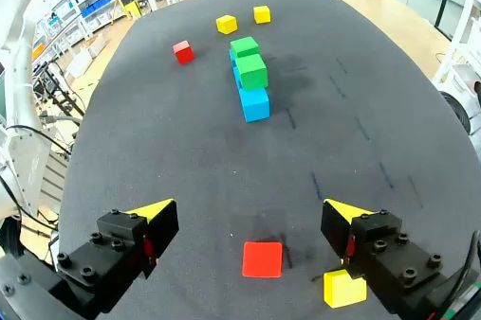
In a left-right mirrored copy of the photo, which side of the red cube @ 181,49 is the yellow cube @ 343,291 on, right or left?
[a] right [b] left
b

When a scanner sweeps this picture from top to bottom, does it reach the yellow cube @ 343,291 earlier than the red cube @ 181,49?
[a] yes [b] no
b

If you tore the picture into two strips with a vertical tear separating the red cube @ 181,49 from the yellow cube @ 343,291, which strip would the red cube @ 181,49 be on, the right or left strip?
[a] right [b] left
b

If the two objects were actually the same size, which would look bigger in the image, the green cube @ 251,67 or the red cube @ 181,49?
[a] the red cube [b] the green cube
b

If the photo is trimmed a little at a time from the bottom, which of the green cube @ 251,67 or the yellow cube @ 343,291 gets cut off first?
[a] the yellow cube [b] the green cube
a

